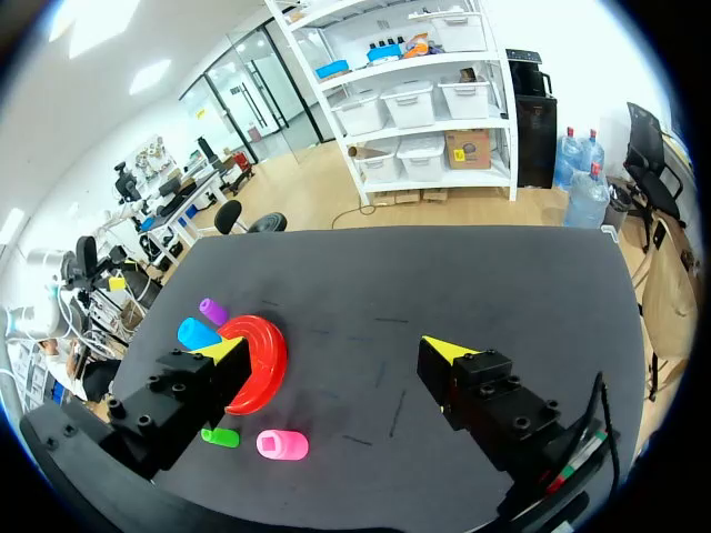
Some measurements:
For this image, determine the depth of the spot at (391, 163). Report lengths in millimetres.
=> Maybe 1410 mm.
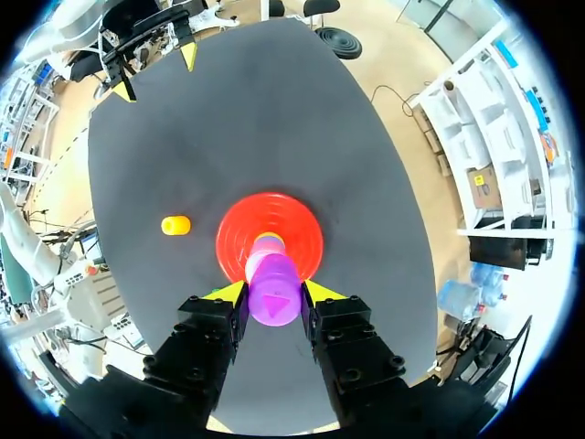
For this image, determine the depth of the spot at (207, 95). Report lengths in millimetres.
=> Maybe 320 mm.
